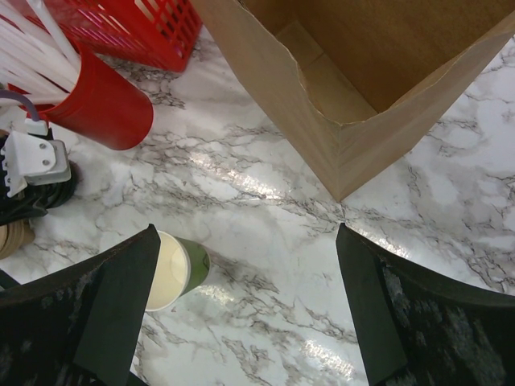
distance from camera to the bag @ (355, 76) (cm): 41.2
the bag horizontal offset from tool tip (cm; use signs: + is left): -13.4
